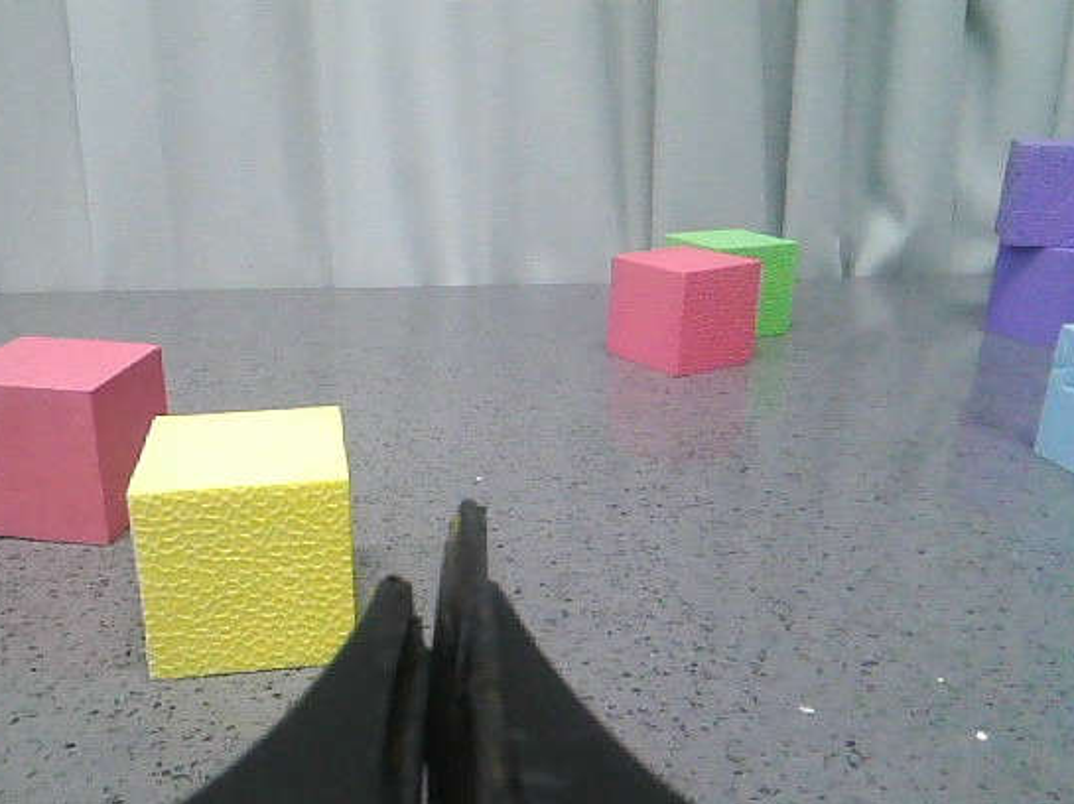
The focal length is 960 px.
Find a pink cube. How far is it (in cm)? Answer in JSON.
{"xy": [44, 414], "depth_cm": 34.4}
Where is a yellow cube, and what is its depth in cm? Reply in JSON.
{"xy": [241, 521], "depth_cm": 26.5}
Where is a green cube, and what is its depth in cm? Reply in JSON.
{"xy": [781, 255], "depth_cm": 61.2}
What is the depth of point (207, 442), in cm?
29.2
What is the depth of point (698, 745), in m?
0.253
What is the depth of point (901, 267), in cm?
80.7
